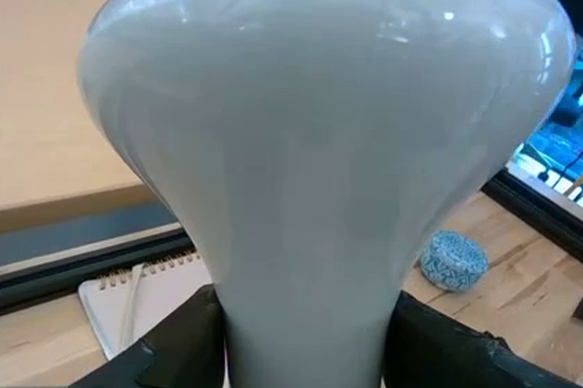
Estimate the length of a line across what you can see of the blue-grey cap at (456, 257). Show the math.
Real size ≈ 6.0 cm
Edge pixels: (440, 287), (467, 237)
Size in the image = √((467 − 440)² + (287 − 237)²) = 57 px
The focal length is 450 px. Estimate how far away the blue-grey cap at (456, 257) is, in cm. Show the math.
Distance from the camera = focal length × real size ÷ size in the image = 450 × 6.0 ÷ 57 = 47.4 cm
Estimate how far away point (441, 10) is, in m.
0.060
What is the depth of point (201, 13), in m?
0.063
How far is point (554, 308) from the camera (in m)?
0.484
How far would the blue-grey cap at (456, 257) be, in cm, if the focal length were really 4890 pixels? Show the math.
Distance from the camera = focal length × real size ÷ size in the image = 4890 × 6.0 ÷ 57 = 514.7 cm
